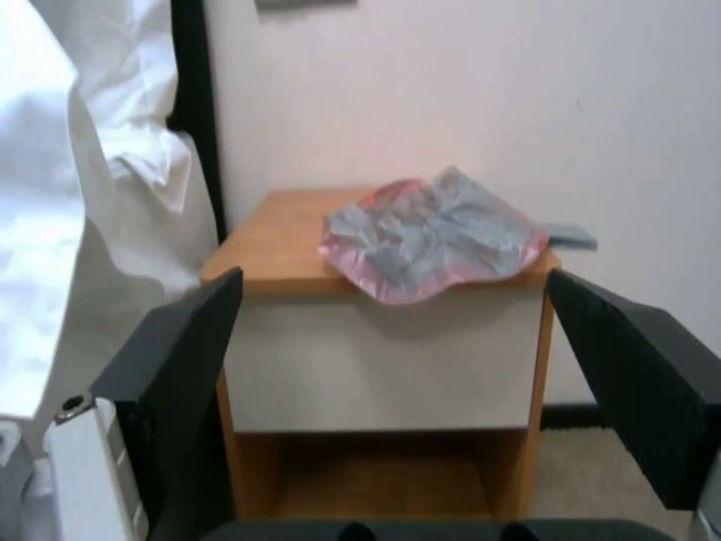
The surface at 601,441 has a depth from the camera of 0.796 m.
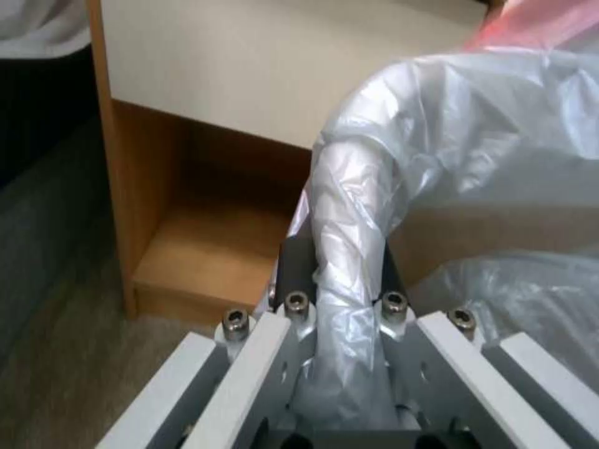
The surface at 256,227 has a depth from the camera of 0.568 m.
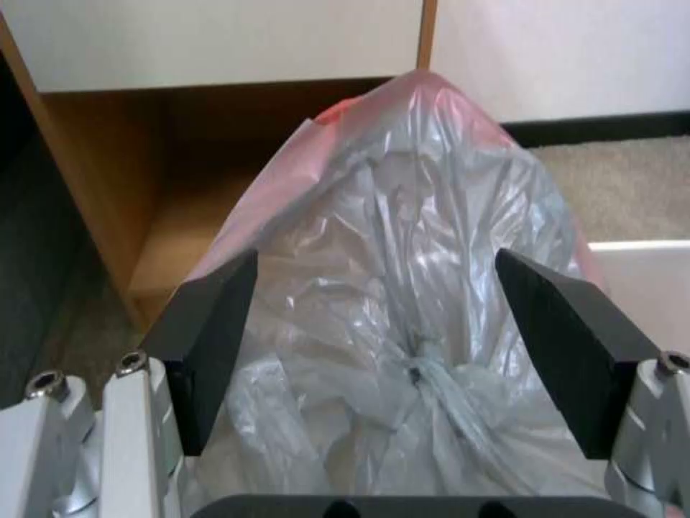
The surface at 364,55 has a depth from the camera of 0.336 m.
